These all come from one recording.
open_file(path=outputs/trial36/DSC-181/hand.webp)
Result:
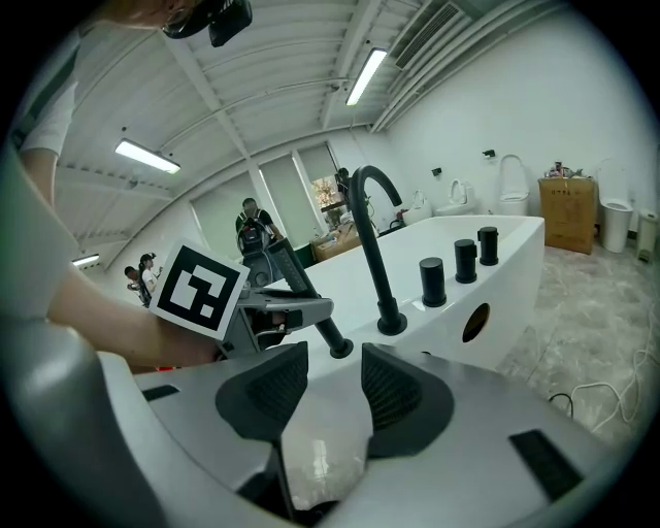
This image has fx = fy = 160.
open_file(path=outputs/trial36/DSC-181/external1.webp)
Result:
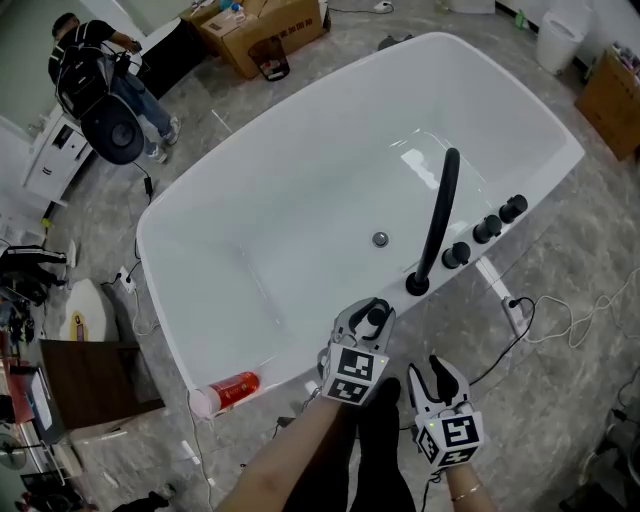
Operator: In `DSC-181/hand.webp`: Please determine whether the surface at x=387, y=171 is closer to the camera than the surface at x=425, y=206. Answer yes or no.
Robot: No.
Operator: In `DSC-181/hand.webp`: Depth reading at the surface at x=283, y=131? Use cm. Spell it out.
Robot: Three hundred sixty-three centimetres.
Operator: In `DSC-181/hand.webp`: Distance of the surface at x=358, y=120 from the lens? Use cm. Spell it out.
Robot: Three hundred ninety-five centimetres.
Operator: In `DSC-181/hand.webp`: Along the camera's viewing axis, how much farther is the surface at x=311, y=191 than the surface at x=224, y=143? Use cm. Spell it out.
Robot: One hundred sixty-two centimetres.
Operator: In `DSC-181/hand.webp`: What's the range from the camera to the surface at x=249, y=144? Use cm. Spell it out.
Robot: Three hundred fifty-four centimetres.
